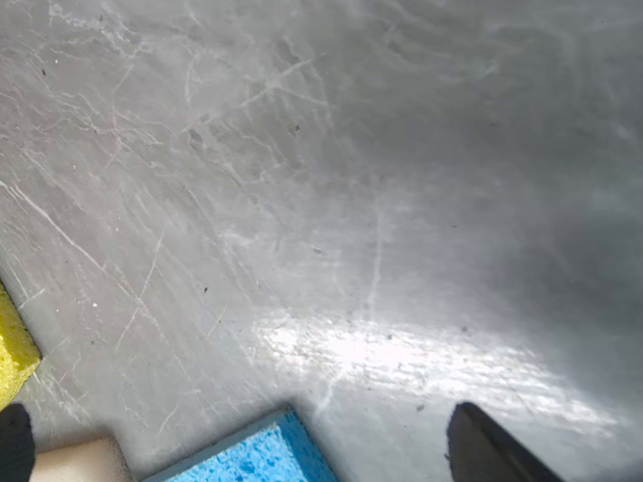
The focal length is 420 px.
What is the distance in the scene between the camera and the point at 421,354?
0.154 metres

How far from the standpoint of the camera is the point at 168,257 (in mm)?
189

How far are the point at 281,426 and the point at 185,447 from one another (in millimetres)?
72

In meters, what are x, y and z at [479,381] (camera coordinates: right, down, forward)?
(0.047, 0.039, 0.150)

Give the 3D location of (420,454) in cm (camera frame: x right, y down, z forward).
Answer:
(3.1, 6.7, 16.3)

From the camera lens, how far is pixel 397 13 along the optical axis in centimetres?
13.1

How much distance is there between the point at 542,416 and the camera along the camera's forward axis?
0.145 m

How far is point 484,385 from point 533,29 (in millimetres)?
98

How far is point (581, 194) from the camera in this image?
0.128m

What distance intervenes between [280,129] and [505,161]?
0.238ft

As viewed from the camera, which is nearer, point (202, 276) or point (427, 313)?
point (427, 313)

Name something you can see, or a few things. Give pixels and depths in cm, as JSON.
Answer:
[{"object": "grey floor", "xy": [302, 80], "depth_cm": 14.7}]

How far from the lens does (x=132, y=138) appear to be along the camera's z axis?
182mm

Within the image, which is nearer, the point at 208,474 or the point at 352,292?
the point at 352,292

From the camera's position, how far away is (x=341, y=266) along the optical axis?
0.158m

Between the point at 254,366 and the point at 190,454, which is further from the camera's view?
the point at 190,454

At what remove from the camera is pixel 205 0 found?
6.01 inches

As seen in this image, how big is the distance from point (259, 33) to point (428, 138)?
0.228 feet
